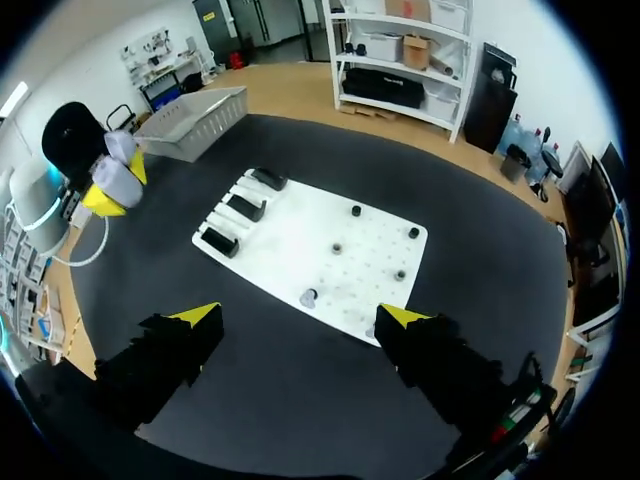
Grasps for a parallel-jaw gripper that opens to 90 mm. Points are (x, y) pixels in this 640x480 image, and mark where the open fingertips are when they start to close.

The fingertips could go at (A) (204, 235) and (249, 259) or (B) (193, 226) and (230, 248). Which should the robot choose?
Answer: A

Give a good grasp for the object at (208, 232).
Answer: [[215, 260], [233, 234]]

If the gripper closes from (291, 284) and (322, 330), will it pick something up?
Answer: Yes

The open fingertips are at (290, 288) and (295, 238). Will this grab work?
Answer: No

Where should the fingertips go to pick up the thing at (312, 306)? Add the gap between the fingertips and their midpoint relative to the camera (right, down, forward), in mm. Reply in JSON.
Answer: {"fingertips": [[292, 303], [325, 302]], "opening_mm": 35, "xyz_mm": [3, 73, 214]}

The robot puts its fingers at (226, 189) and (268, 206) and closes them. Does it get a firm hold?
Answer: No

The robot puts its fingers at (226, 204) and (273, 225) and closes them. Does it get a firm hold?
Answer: Yes

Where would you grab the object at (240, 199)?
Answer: [[240, 224], [257, 201]]

